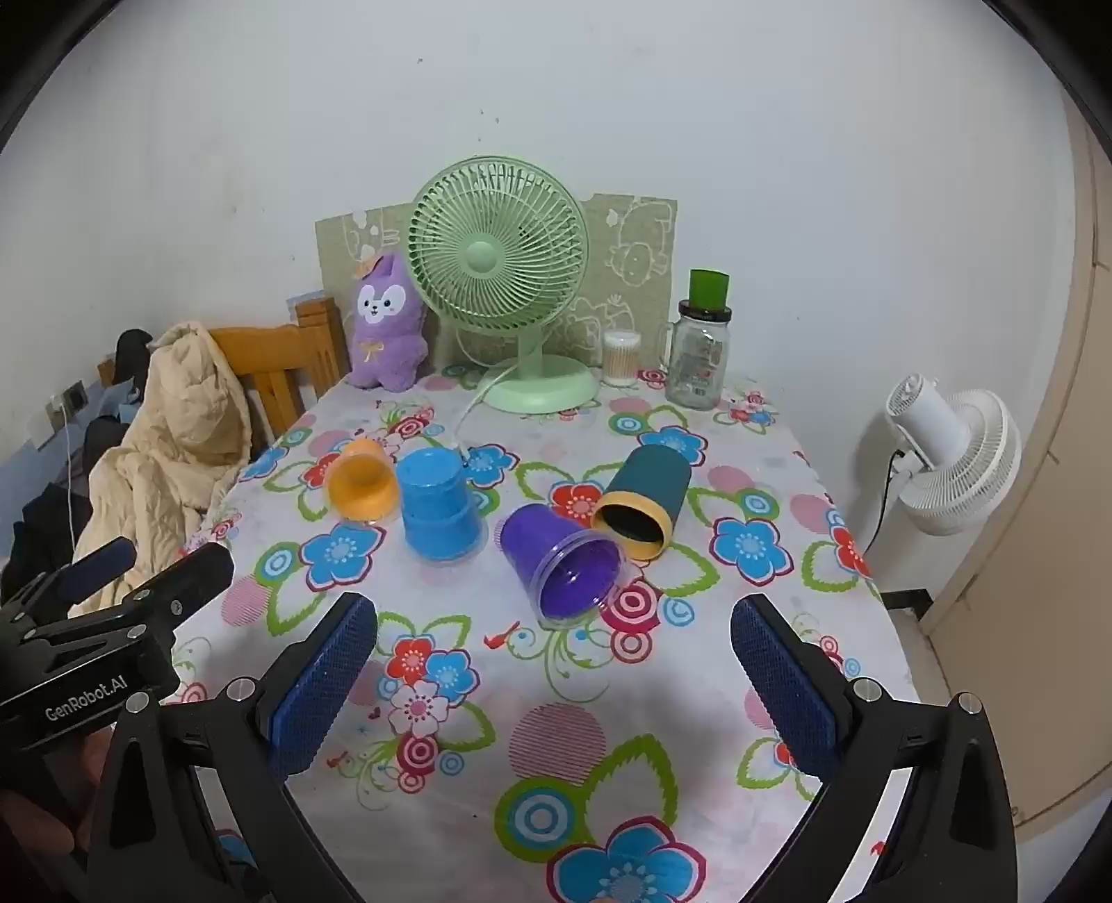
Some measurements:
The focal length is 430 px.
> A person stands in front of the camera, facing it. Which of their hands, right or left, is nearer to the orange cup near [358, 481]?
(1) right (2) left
1
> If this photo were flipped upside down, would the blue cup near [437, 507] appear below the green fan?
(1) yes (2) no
2
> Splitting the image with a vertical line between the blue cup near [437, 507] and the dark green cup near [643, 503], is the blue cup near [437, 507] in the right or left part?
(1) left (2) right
1
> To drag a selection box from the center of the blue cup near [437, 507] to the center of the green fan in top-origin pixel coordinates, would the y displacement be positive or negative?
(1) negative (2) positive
1
